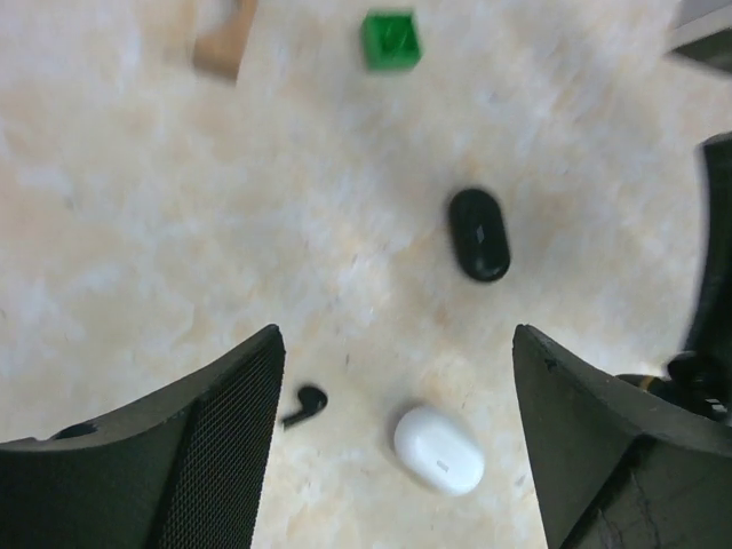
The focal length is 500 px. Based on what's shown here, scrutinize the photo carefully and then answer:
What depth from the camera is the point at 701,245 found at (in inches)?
16.87

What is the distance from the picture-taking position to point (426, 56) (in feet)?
1.148

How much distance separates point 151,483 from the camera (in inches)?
2.77

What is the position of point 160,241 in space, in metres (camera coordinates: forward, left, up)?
(0.284, 0.114, 0.018)

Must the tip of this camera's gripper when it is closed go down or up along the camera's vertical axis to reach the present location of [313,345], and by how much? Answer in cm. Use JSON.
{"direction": "down", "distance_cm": 2.5}

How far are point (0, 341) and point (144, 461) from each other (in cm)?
24.1

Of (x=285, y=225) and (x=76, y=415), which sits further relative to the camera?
(x=285, y=225)

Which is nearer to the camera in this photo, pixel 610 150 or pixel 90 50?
pixel 90 50

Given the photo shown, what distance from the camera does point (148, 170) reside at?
0.284 metres

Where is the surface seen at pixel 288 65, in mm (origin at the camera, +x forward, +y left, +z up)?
(316, 48, 132)

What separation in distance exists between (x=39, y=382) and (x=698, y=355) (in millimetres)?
312

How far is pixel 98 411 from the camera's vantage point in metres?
0.267

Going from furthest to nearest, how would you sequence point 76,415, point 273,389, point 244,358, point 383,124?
1. point 383,124
2. point 76,415
3. point 273,389
4. point 244,358

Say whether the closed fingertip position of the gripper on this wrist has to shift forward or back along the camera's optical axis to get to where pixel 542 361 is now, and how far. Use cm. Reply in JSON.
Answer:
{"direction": "back", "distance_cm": 3.3}

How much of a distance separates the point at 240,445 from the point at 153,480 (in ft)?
0.126

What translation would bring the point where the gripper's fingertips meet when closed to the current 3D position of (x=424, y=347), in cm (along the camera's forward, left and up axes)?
(18.2, -3.0, -2.9)

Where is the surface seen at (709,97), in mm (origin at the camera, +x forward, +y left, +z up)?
(450, -331, 170)

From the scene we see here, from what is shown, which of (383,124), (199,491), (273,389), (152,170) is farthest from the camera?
(383,124)

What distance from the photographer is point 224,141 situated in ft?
0.983

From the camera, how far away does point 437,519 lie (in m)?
0.323

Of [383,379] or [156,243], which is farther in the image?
[383,379]

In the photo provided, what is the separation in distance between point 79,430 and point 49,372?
219mm

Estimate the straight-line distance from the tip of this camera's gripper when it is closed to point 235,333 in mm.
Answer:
168

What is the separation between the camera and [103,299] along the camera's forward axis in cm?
27.2

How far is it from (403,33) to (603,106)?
19.4cm

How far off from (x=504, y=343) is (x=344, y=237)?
0.458ft

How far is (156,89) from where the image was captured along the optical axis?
29.0cm
